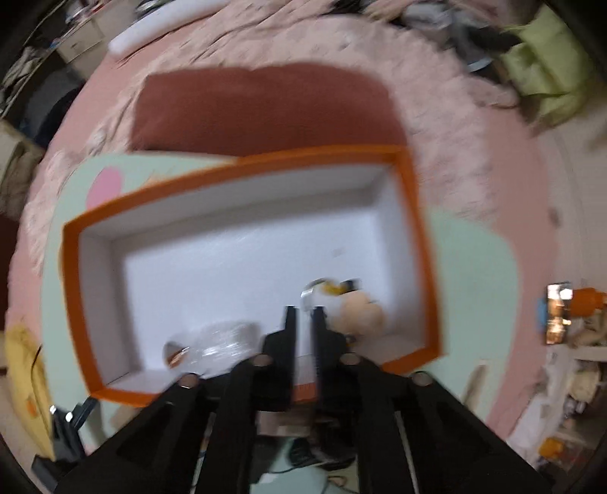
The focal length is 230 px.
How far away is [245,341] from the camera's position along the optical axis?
145 millimetres

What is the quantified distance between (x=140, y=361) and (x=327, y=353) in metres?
0.16

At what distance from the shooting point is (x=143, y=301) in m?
0.15

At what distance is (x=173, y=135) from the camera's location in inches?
6.91

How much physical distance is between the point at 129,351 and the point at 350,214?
0.673 feet

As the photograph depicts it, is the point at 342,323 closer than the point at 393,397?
No

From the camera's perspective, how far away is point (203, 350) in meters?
0.14

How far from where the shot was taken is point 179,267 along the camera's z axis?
0.503 ft

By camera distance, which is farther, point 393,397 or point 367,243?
point 367,243

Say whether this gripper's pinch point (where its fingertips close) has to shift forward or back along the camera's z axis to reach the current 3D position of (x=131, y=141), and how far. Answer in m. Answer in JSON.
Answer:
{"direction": "forward", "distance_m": 0.047}

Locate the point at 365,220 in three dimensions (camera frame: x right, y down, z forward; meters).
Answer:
(0.044, -0.026, 0.154)

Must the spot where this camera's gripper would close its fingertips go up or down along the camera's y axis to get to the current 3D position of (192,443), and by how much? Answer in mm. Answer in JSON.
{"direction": "down", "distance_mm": 20}

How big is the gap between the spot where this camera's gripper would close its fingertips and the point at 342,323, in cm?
2.9

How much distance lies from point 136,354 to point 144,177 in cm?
15.4

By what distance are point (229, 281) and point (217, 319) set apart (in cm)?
2.7

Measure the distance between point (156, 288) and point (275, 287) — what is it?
9.2cm

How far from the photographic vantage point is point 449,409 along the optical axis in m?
0.05

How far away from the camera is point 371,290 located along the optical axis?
14.9cm

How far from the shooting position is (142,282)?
0.15 m

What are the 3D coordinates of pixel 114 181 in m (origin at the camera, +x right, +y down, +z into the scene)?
(-0.185, -0.078, 0.169)

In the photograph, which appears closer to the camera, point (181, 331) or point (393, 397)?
point (393, 397)

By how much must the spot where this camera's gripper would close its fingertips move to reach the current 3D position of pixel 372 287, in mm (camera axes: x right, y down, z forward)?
(46, -18, 20)

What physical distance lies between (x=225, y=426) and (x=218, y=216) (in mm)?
137

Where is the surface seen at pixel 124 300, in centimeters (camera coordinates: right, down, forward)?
(-14.4, 3.4, 15.0)

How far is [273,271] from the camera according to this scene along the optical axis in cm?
15.1
